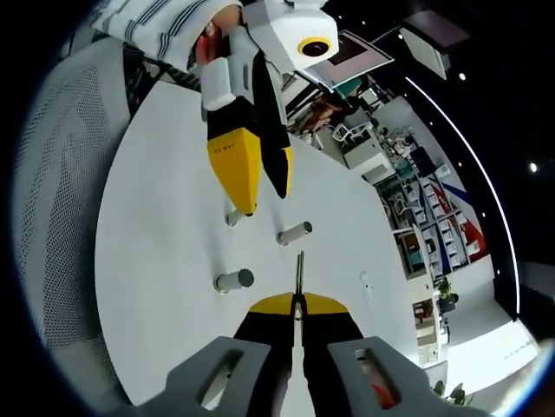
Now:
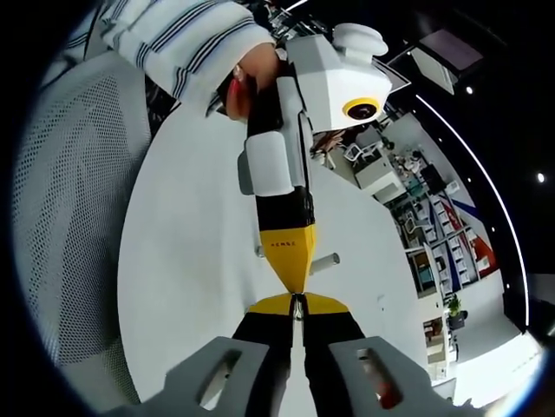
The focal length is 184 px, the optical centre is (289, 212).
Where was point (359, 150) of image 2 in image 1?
[347, 131]
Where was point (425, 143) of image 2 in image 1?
[415, 126]
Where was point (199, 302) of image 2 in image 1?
[168, 272]
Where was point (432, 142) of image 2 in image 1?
[422, 125]
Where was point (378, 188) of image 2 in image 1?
[367, 169]
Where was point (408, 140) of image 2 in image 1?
[398, 123]
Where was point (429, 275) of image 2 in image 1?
[419, 257]
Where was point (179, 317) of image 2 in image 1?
[150, 287]
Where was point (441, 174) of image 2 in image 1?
[432, 157]
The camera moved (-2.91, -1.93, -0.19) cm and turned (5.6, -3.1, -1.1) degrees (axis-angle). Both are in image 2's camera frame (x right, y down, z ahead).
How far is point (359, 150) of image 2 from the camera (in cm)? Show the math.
In image 1: (347, 131)
Lens distortion: too large to triangulate
Depth ≈ 226.9 cm
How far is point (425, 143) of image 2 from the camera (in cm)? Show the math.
In image 1: (415, 126)
Lens distortion: too large to triangulate
Depth ≈ 420.2 cm
